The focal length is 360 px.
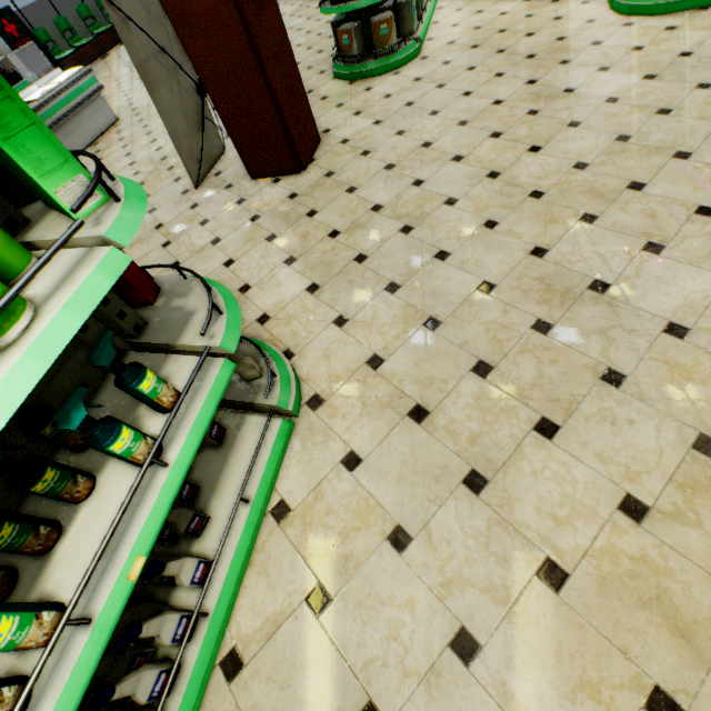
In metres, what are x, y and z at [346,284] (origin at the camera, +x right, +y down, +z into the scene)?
(-0.07, -0.53, 2.66)

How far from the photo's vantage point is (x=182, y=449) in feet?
4.30

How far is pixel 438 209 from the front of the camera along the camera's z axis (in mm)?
2873

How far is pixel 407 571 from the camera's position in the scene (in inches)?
61.3

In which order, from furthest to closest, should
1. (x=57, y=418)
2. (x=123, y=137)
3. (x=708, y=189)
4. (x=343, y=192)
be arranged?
(x=123, y=137) → (x=343, y=192) → (x=708, y=189) → (x=57, y=418)

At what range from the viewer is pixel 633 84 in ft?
10.3

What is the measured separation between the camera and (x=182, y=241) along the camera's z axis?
362 centimetres

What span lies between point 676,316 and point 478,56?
164 inches

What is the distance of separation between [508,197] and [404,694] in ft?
9.95

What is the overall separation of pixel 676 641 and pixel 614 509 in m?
0.43

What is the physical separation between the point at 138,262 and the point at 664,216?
4386mm

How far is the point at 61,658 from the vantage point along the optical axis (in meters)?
1.01

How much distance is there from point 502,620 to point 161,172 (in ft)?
19.0

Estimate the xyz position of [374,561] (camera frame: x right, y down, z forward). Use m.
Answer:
(0.09, 0.93, 1.61)

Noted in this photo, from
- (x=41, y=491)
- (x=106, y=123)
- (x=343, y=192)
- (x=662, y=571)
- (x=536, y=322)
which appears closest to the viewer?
(x=41, y=491)

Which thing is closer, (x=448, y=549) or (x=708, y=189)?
(x=448, y=549)

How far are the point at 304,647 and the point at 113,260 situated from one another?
1649 millimetres

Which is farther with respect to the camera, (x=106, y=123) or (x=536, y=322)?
(x=106, y=123)

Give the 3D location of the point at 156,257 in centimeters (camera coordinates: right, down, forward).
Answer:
(-201, -99, 358)

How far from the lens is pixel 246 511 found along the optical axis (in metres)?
1.73

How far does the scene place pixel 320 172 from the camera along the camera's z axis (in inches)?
145

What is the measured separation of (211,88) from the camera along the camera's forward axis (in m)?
3.25
